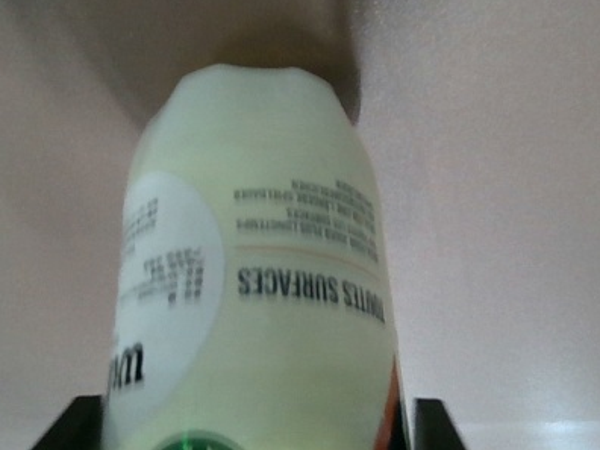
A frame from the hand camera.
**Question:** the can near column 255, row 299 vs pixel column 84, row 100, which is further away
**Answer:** Pixel column 84, row 100.

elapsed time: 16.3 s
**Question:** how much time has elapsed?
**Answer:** 16.3 s

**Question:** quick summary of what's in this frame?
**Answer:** A pale green bottle with upside-down label text reading "TOUTES SURFACES", between dark gripper tips, against a plain greyish surface.

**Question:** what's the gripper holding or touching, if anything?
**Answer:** looks like a pale green bottle

